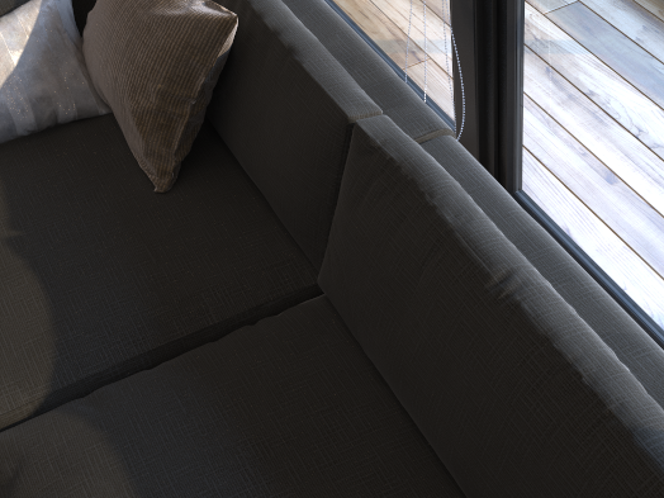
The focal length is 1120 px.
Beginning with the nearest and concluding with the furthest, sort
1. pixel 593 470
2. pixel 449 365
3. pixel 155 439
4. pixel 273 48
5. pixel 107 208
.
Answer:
1. pixel 593 470
2. pixel 449 365
3. pixel 155 439
4. pixel 273 48
5. pixel 107 208

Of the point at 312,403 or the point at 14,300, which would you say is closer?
the point at 312,403

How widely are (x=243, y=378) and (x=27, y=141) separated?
0.87 metres

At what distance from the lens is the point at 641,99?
2.03 m

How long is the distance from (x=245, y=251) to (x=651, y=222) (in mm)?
780

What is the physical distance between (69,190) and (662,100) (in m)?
1.18

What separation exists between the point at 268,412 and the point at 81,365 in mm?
379

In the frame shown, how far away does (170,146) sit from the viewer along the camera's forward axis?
228 cm

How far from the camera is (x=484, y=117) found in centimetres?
258

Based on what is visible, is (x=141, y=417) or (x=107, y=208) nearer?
(x=141, y=417)

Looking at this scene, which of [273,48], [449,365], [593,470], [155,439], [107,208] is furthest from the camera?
[107,208]

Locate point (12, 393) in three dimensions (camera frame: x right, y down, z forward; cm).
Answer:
(-56, 25, 197)

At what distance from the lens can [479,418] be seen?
1.59 m

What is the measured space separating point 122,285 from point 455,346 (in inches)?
29.6

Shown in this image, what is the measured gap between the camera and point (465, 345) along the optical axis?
5.29ft

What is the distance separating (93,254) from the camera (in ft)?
7.14

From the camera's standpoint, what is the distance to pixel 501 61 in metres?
2.43

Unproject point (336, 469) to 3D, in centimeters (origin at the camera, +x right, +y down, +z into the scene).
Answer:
(1, 35, 176)

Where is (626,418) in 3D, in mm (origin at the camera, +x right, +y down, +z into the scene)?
(365, 211, 1399)

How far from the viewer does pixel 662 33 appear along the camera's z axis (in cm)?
190

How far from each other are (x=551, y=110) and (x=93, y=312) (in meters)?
1.02

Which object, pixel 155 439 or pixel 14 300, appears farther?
pixel 14 300

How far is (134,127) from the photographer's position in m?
2.28
